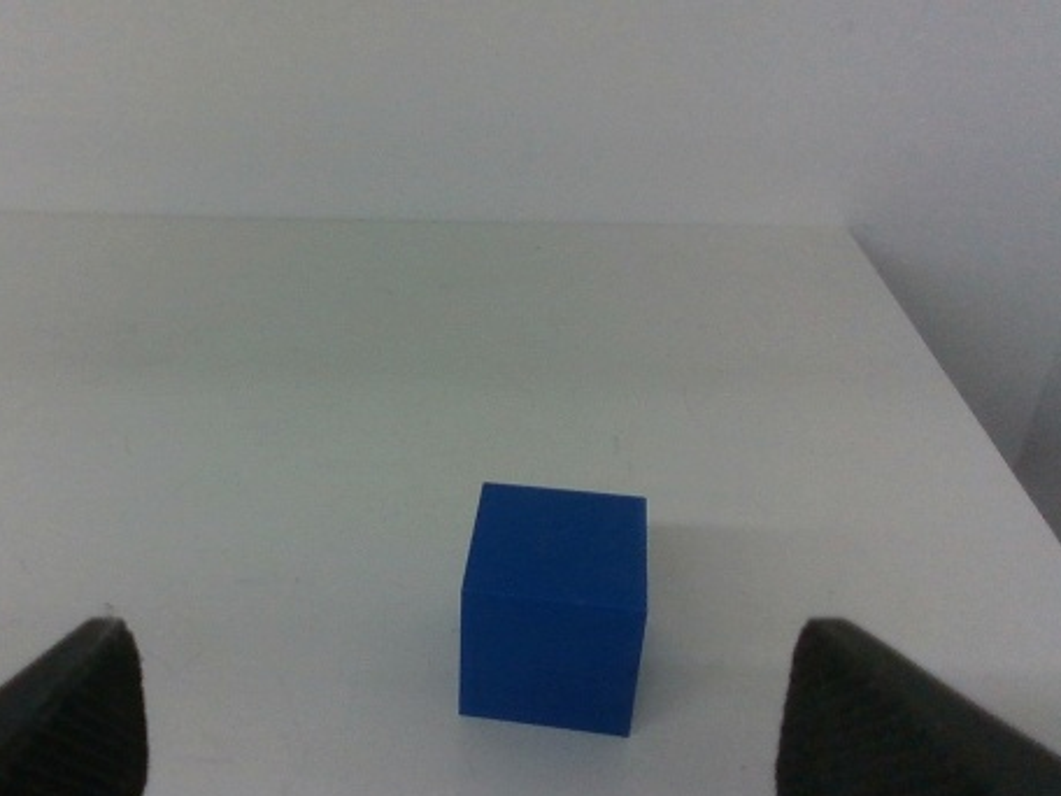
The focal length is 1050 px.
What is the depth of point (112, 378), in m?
0.475
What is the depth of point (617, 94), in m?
0.589
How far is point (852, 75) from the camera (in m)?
0.576
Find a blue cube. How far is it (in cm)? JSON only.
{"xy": [552, 608], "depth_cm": 27.7}
